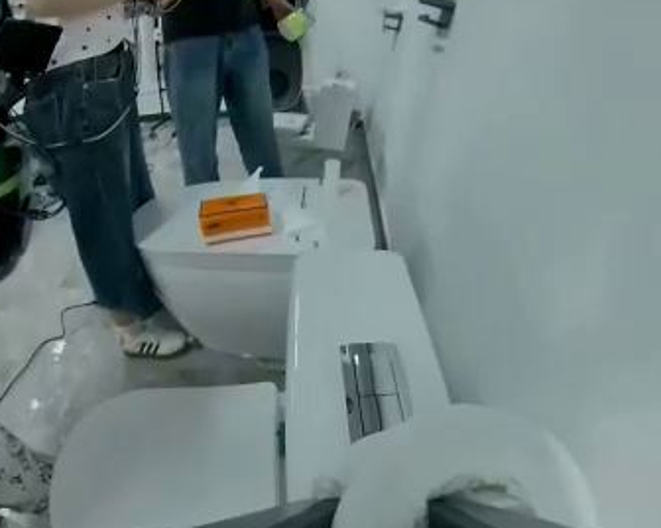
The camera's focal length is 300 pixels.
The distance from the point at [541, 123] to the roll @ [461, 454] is 545 millimetres.
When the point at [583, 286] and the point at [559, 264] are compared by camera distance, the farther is the point at [559, 264].
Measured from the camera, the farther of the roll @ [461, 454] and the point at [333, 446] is the point at [333, 446].
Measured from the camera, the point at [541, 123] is 419 millimetres away.
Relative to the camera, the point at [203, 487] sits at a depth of 370 millimetres.
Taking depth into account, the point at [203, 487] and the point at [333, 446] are 367 millimetres apart.
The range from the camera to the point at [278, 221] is 762 millimetres.
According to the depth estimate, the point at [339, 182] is 920 millimetres from the camera.
